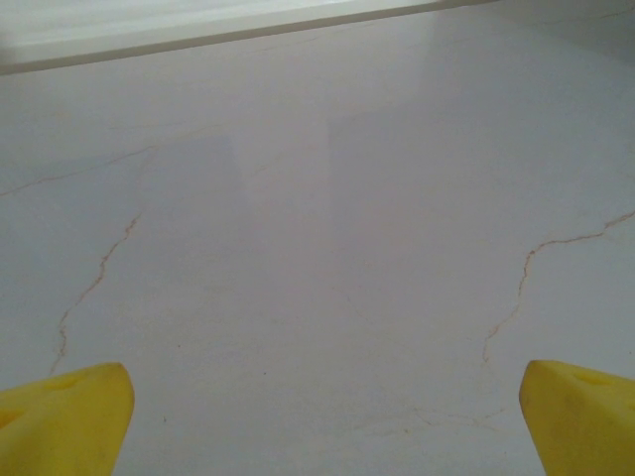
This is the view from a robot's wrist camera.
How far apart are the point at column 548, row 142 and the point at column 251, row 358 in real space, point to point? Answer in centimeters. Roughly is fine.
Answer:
21 centimetres
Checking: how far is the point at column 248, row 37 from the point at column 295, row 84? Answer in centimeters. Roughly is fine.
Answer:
13 centimetres
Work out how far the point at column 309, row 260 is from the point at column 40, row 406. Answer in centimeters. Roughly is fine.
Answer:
13 centimetres
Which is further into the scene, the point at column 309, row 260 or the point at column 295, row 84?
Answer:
the point at column 295, row 84
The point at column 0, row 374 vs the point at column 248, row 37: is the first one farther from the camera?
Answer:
no
